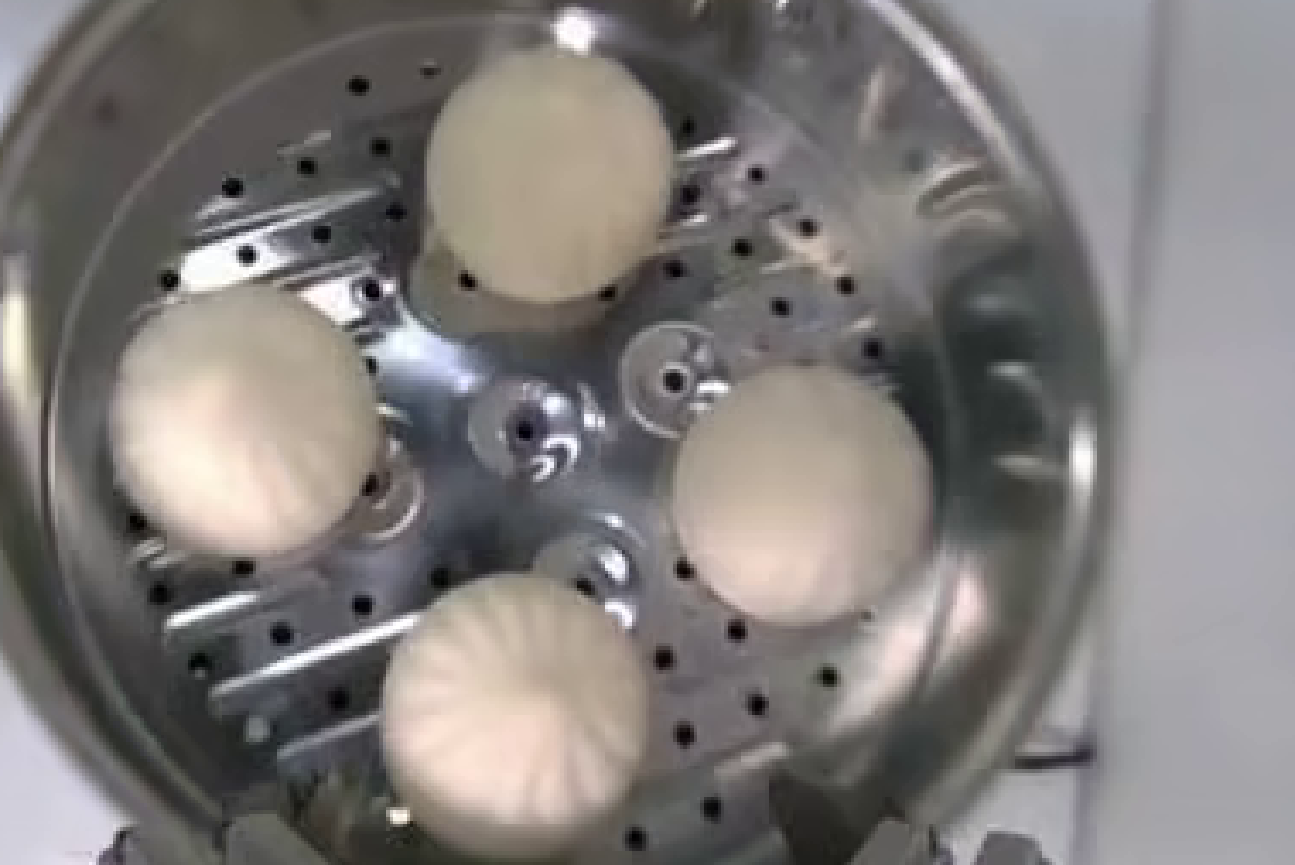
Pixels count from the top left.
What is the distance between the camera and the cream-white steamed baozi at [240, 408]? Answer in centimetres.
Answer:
29.6 centimetres
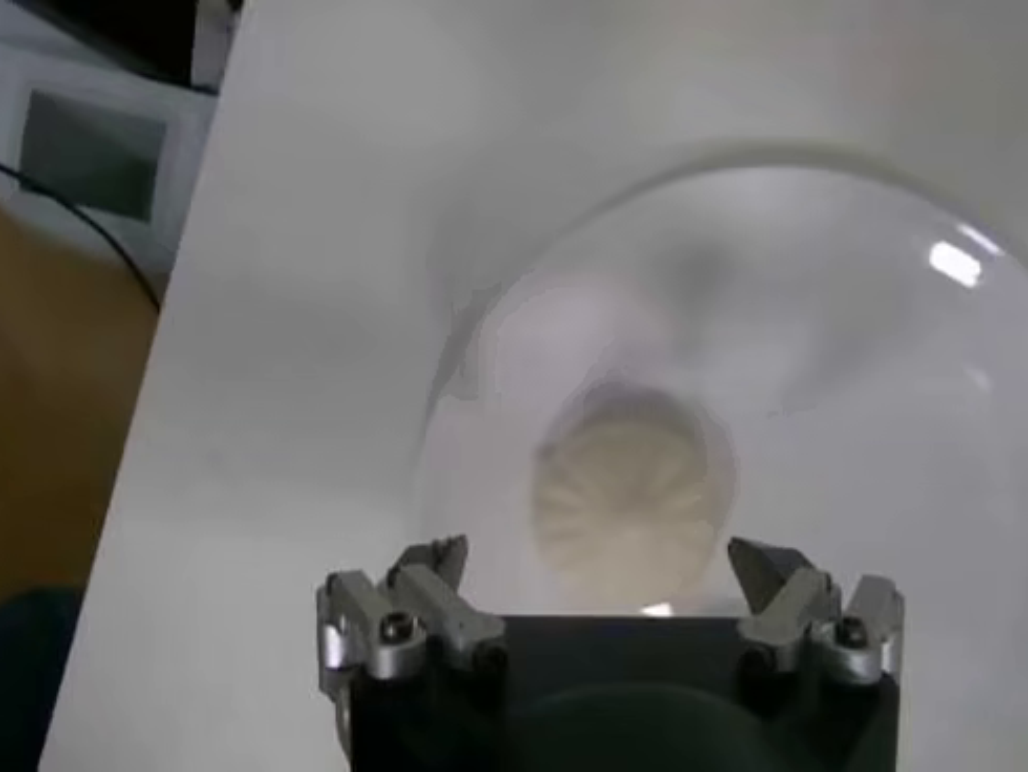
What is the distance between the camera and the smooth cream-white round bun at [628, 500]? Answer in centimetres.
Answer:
31.5 centimetres
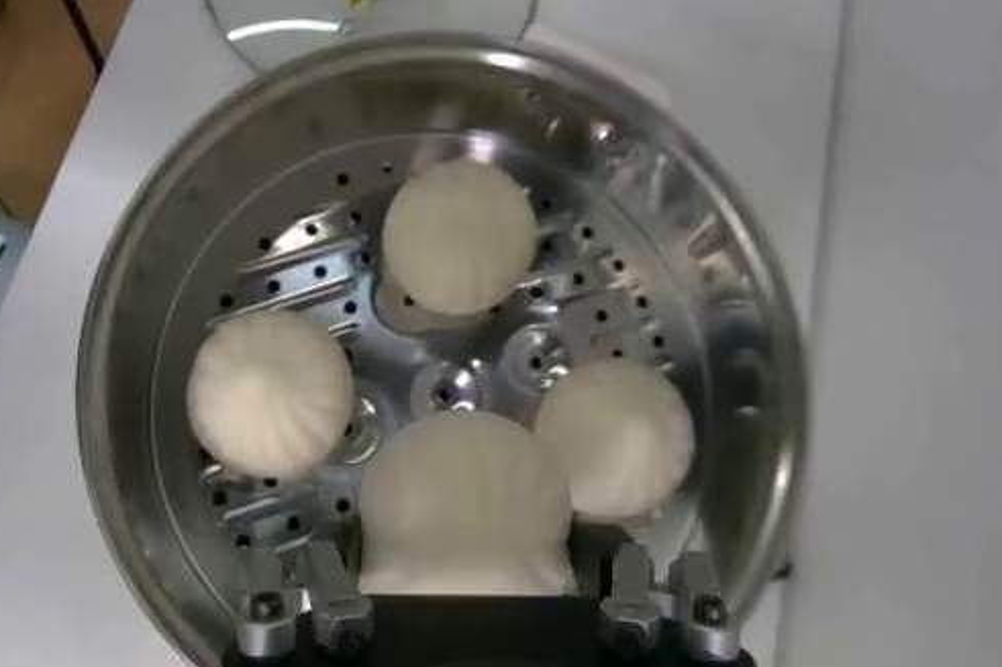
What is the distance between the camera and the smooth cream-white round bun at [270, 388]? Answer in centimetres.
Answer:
28.7 centimetres
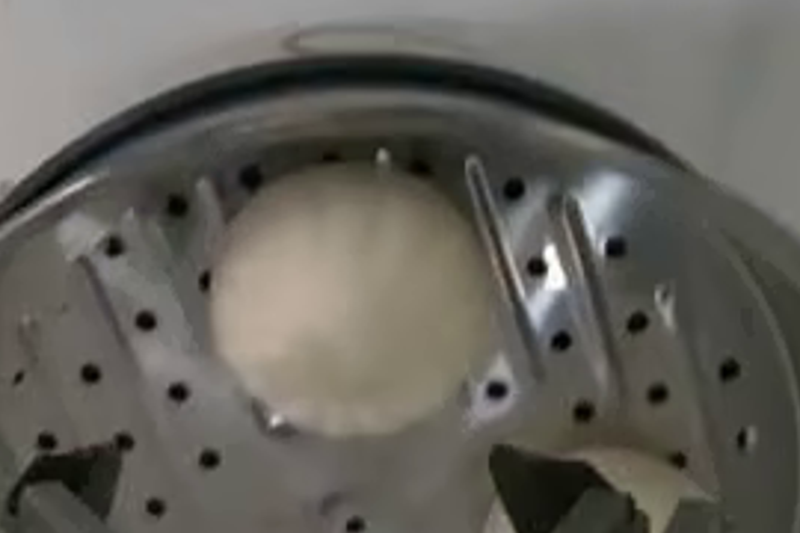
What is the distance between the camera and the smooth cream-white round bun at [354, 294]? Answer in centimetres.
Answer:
24.1 centimetres
